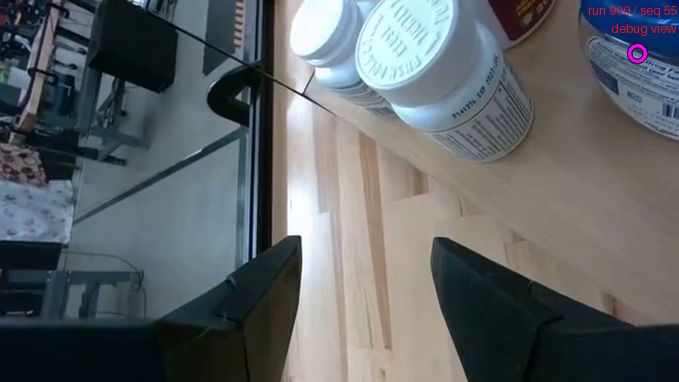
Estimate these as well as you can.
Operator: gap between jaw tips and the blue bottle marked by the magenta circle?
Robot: 9.8 cm
